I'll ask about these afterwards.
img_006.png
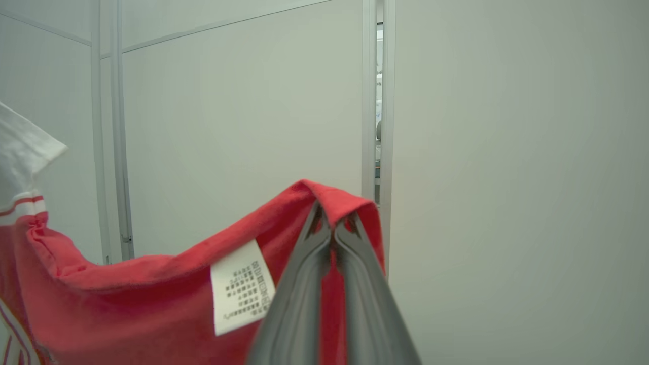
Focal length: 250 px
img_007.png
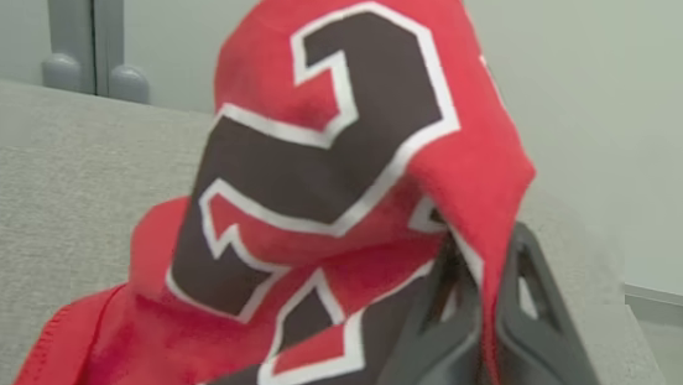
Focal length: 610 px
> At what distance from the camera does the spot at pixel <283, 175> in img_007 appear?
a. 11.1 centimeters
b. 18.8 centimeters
a
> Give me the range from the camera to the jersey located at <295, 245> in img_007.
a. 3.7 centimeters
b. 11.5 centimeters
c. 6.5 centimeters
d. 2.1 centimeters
b
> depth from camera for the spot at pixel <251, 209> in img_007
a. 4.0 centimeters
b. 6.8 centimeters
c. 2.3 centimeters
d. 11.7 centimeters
d
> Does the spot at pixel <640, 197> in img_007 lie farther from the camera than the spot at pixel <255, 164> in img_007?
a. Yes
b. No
a
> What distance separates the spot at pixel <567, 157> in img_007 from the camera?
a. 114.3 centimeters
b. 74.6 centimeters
b
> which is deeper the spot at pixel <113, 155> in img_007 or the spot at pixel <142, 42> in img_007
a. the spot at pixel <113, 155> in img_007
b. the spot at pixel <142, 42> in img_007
b
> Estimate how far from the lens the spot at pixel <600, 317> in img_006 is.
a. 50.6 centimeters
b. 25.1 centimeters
a
